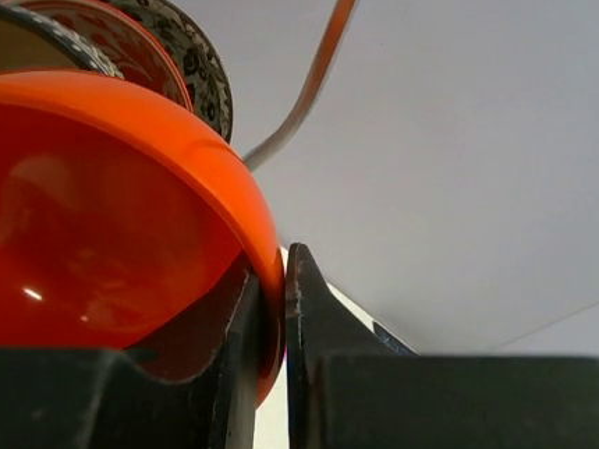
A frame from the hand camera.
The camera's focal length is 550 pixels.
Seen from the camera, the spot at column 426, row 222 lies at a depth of 0.50 metres.
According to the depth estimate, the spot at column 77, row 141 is 0.15 metres from the camera.
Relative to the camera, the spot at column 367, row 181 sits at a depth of 0.47 metres.
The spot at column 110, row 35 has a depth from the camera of 0.22 metres.
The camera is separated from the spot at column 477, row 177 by 0.47 metres.
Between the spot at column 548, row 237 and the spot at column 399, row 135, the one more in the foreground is the spot at column 399, row 135.
